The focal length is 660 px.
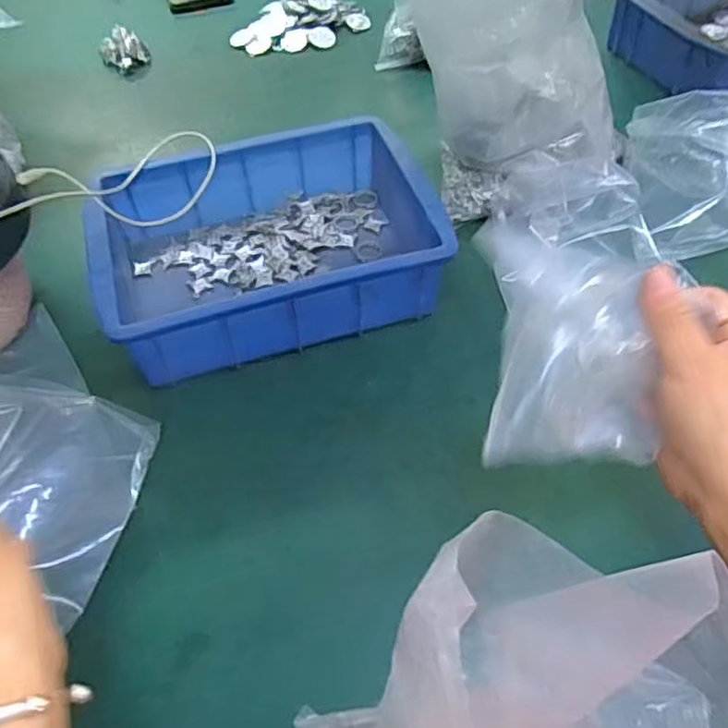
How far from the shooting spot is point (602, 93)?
541 millimetres

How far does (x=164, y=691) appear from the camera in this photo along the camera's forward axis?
349 millimetres

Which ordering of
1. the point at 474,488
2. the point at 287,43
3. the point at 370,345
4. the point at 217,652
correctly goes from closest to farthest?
the point at 217,652
the point at 474,488
the point at 370,345
the point at 287,43

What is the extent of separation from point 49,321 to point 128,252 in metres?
0.085

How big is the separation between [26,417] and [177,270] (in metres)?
0.172

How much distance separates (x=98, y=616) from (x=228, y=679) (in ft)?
0.268

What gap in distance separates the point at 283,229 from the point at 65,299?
18.1cm

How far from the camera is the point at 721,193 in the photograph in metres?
0.533

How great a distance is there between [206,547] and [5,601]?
17.2 centimetres

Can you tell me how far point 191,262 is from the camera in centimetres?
54.0

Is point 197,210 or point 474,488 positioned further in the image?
point 197,210

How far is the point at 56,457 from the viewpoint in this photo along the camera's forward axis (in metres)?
0.404

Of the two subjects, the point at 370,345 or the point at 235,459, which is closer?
the point at 235,459

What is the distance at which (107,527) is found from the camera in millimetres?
395

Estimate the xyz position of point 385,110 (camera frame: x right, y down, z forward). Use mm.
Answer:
(23, -265, 688)

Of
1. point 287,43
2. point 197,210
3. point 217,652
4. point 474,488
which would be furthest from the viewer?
point 287,43

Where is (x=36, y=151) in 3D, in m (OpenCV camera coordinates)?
(-0.316, -0.206, 0.635)

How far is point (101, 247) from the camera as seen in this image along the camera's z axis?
0.461 meters

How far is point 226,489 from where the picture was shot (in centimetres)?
42.1

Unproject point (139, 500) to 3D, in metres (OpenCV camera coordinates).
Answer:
(-0.139, 0.084, 0.407)

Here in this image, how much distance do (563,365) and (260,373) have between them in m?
0.244

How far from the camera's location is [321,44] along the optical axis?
753 mm

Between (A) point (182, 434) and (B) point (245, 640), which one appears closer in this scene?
(B) point (245, 640)
